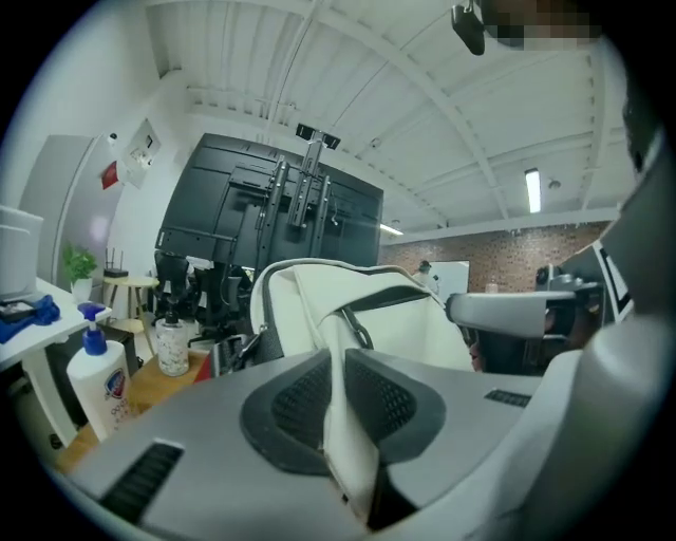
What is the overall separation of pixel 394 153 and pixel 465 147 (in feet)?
3.374

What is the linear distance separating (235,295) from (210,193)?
1.197 meters

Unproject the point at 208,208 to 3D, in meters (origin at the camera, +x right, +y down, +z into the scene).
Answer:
(-0.609, -0.283, 0.611)

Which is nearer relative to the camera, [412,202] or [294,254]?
[294,254]

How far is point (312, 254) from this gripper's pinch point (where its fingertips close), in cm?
59.6

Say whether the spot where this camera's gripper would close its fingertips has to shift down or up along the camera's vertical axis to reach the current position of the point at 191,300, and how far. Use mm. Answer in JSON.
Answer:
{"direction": "down", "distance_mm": 329}

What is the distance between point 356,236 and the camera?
0.935 metres

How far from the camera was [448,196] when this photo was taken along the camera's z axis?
8.990ft

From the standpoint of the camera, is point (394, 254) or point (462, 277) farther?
point (394, 254)

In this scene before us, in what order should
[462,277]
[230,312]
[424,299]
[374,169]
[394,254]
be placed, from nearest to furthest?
[424,299] < [230,312] < [374,169] < [462,277] < [394,254]

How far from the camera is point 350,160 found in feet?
7.417

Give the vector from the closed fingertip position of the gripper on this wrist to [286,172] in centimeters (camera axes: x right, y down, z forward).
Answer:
(-24.0, -49.1, 54.0)

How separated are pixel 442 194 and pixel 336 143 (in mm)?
2991

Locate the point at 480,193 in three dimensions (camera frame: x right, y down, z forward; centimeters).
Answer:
(275.5, -144.6, 231.9)

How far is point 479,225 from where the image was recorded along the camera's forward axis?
303.3 centimetres

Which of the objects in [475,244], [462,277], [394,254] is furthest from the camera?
[394,254]

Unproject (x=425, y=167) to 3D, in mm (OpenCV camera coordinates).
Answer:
(1427, -1650, 2164)

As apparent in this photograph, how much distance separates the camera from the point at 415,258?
4.542 meters

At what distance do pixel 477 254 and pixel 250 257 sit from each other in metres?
4.352

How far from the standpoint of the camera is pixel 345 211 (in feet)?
2.655

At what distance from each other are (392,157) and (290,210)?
2328 millimetres

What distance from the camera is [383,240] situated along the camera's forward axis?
5261 millimetres

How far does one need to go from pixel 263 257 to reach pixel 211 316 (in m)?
1.423

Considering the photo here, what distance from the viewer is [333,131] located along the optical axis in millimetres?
1807

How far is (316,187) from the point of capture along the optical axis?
0.736 metres

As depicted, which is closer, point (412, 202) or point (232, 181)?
point (232, 181)

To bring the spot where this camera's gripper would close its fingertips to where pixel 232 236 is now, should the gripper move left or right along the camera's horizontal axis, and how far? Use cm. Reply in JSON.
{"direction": "left", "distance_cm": 48.8}
